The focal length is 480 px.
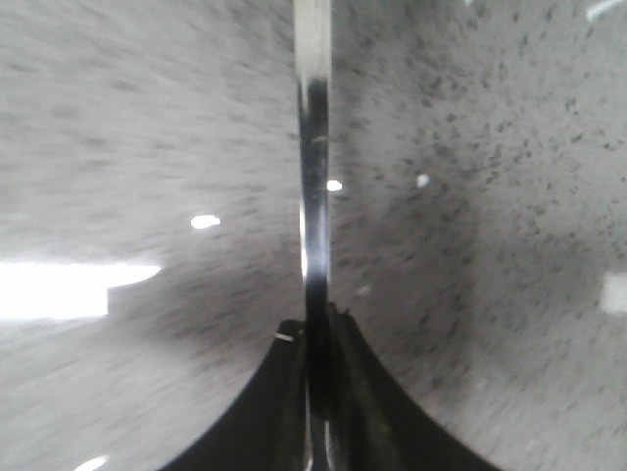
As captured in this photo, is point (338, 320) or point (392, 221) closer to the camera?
point (338, 320)

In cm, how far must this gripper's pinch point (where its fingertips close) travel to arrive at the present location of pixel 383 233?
4.4

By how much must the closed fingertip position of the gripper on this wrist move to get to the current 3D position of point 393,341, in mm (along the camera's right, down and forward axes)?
(22, 4, 31)

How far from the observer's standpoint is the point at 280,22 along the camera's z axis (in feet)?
0.427

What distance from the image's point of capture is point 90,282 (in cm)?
13.5

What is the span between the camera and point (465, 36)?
13.7 cm

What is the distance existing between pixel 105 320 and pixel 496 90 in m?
0.130

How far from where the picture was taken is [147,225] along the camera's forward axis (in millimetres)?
135

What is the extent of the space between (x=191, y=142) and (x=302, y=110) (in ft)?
0.191

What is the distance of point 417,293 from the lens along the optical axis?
0.147 m

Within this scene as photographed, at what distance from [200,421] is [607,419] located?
0.433 feet

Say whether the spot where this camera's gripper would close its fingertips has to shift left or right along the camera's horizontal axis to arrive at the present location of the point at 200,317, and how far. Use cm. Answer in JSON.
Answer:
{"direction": "left", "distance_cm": 3.5}

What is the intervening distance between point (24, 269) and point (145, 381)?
0.046 meters

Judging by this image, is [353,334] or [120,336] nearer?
[353,334]

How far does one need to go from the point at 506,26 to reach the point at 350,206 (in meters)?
0.067

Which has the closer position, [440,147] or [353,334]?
[353,334]

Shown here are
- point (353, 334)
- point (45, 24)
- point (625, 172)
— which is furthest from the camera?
point (625, 172)

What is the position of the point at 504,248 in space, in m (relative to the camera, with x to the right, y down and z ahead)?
(0.059, 0.007, 0.148)

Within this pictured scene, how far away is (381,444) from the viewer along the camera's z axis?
6.6cm

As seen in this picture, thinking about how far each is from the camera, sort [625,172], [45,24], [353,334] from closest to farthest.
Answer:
[353,334]
[45,24]
[625,172]

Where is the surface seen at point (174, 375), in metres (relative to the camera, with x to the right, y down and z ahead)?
(-0.040, 0.044, 0.142)

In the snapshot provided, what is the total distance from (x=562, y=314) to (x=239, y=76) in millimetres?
122

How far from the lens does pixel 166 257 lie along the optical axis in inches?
5.38

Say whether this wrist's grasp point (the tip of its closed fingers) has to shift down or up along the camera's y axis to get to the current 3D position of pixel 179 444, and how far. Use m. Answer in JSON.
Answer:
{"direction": "down", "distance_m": 0.034}

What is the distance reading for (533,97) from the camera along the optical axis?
0.142 m

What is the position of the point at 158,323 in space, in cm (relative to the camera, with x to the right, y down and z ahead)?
(-4.4, 2.8, 13.9)

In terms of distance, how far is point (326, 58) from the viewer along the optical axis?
8.0 centimetres
